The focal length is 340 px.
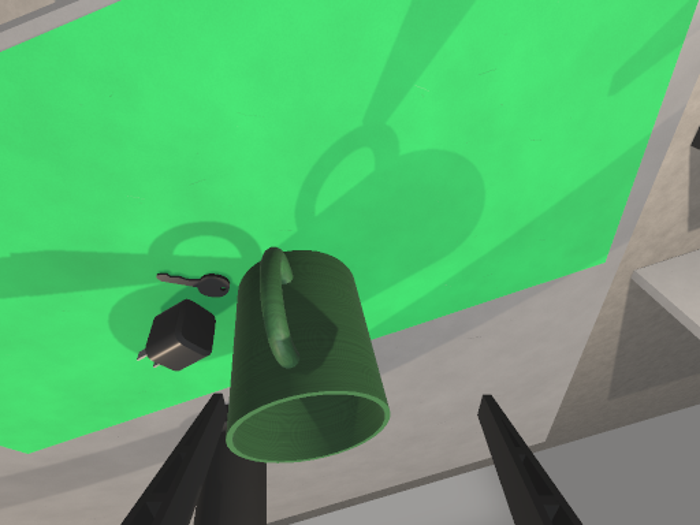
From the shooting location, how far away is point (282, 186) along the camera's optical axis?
0.189m

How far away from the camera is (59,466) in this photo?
1.199 ft

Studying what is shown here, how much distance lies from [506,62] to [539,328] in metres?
0.280

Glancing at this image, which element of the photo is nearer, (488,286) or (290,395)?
(290,395)

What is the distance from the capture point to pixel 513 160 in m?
0.206

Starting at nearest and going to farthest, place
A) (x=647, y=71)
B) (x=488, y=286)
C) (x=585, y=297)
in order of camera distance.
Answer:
(x=647, y=71), (x=488, y=286), (x=585, y=297)

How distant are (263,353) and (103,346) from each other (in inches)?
6.38

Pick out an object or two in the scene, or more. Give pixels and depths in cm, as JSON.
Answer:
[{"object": "key", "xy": [204, 285], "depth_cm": 22.4}, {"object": "plug", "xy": [179, 337], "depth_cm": 20.8}, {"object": "mug", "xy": [305, 372], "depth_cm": 15.7}]

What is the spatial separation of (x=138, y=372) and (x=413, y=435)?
387 mm

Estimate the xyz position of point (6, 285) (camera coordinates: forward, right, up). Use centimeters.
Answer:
(20.0, -20.4, -1.3)

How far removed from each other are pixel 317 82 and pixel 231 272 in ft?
0.427

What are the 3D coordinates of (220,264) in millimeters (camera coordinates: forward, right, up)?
(219, -84, -1)

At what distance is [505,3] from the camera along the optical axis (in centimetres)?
14.9

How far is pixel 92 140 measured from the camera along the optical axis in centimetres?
15.6

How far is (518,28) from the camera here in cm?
15.7

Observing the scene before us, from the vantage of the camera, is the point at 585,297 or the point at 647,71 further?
the point at 585,297

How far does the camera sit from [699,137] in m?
1.177

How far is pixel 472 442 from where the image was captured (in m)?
0.577
